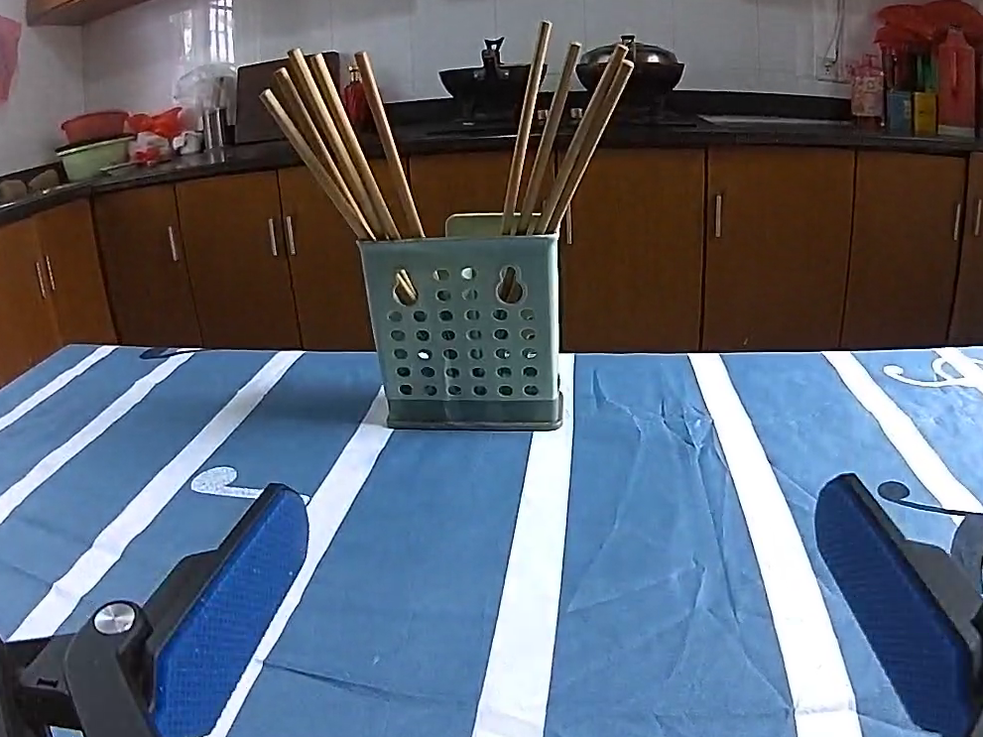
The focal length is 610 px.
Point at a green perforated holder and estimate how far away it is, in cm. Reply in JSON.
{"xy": [467, 356], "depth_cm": 42.0}
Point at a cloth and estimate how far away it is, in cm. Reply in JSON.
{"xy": [566, 687], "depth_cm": 22.7}
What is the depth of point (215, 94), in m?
1.943
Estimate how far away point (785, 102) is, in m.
1.958
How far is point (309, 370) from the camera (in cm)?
53.1
